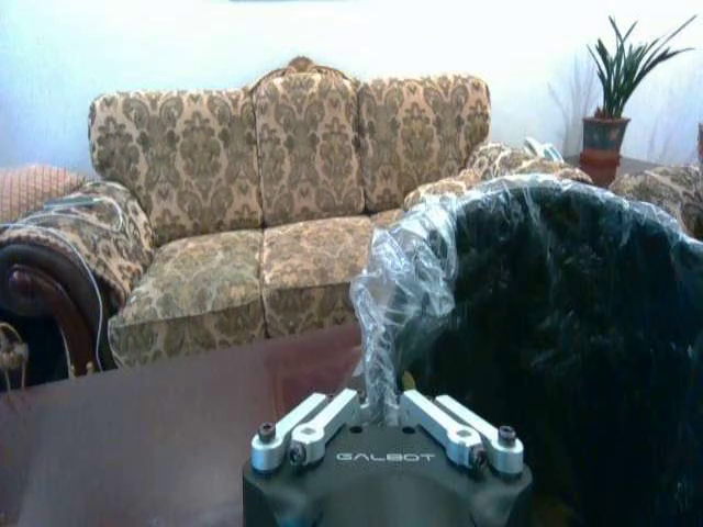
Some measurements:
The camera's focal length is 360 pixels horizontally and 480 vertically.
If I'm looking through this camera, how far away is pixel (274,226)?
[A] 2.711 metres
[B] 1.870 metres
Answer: B
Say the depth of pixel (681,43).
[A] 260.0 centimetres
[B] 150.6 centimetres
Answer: A
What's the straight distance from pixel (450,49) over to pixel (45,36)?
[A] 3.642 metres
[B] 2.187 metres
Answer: B
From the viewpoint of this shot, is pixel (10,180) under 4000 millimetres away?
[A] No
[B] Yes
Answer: B
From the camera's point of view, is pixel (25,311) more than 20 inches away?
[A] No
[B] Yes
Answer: B
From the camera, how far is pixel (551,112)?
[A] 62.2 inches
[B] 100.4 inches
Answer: B
